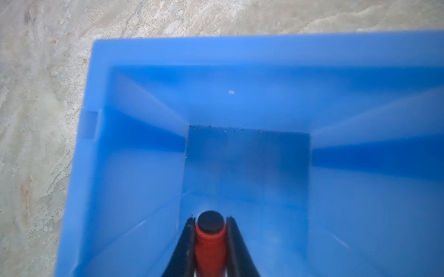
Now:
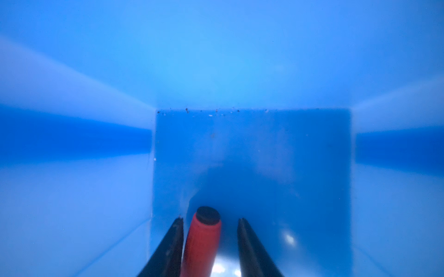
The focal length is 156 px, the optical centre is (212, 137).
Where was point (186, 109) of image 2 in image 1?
[209, 126]
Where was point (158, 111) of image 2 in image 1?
[190, 126]
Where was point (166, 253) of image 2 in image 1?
on the gripper
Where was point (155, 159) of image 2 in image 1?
[187, 156]
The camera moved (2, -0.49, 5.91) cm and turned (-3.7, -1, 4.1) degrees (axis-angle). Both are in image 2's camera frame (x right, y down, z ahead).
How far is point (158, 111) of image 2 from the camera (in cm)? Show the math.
Same point in image 1: (190, 126)
Lens distortion: small
Without the rotation = (190, 126) rotated by (3.7, 1, -4.1) degrees = (192, 117)
Parallax in x = 192 - 158 = 34 px
Pixels from centre = 192 - 212 = -20 px
Depth = (focal length * move right - pixels from centre * move ahead) / parallax = (156 * 2 - (-20) * 5.91) / 34 = (312 - (-118.2)) / 34 = 430.2 / 34 = 12.7 cm
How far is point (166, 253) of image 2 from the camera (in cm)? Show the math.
Same point in image 1: it moves with the camera, so can't triangulate
Estimated depth ~ 6.6 cm
